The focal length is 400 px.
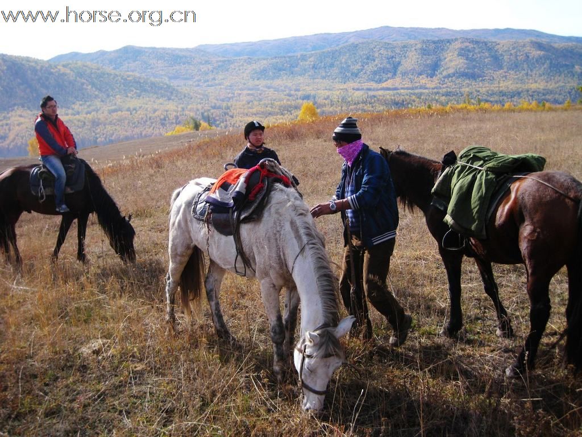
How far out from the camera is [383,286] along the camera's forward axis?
348cm

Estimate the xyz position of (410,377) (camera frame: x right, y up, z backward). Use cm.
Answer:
(98, -131, -328)

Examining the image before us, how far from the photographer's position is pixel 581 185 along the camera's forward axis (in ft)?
9.40

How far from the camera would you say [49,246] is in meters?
7.61

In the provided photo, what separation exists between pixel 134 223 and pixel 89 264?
8.44ft

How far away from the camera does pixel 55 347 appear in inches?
152

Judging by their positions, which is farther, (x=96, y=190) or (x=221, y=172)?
(x=221, y=172)

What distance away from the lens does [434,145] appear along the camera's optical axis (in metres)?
13.4

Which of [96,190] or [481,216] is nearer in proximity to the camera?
[481,216]

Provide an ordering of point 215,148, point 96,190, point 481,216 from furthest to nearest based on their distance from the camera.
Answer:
1. point 215,148
2. point 96,190
3. point 481,216

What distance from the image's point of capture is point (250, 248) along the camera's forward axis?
3.43 meters

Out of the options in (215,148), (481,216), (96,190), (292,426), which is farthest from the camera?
(215,148)

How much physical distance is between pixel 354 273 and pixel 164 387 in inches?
75.3

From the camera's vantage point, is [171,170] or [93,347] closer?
[93,347]

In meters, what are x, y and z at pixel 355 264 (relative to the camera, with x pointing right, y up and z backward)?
(0.62, -0.44, -3.83)

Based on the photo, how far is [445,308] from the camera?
14.3 feet

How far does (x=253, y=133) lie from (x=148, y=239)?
4.17 m

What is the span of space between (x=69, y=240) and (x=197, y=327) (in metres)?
5.32

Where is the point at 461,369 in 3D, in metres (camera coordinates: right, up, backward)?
(1.45, -1.28, -3.38)

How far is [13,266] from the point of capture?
629 centimetres

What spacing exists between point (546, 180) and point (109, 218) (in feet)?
20.4

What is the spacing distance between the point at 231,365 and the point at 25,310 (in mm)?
2885

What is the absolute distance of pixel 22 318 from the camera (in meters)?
4.46
